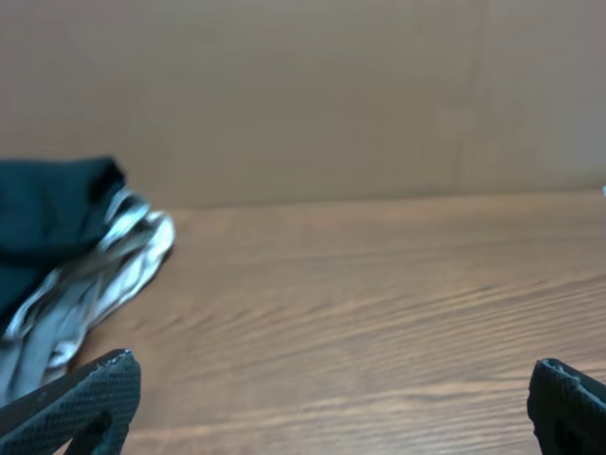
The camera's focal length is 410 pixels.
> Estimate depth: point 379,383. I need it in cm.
Point 379,383 appears at a camera distance of 32.4 centimeters.
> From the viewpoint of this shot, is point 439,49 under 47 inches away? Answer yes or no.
Yes.
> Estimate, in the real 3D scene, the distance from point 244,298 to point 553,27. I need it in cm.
The distance separating point 244,298 and point 553,27 is roughly 60.4 centimeters.
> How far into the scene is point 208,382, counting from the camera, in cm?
In camera coordinates, point 208,382 has a depth of 32.6 centimeters.
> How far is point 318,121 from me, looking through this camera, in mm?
From the lens, point 318,121 is about 597 millimeters away.
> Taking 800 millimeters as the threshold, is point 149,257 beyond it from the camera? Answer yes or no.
No.
